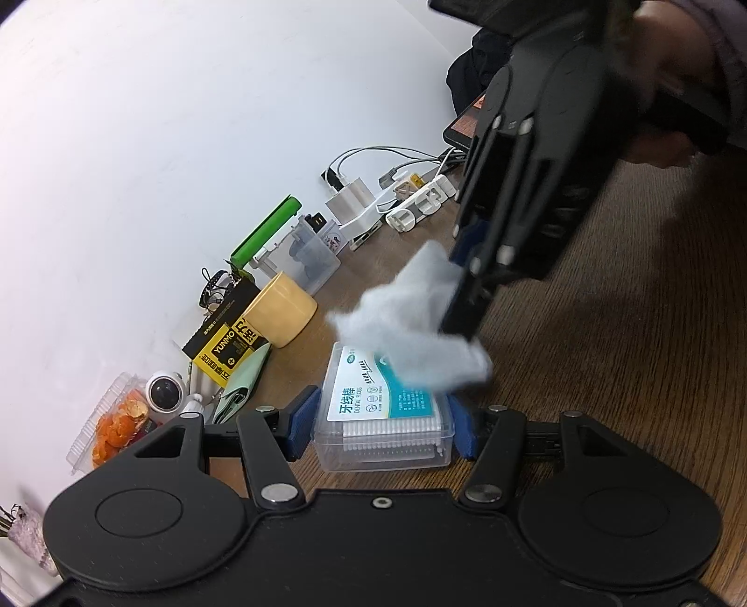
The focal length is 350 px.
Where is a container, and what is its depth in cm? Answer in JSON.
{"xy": [372, 422], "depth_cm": 12.7}
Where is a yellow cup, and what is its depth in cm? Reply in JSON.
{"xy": [284, 308], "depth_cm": 48.6}
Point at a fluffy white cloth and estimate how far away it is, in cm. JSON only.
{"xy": [395, 321], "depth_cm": 14.6}
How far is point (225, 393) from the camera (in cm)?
46.8
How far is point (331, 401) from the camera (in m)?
0.140
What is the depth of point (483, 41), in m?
0.823
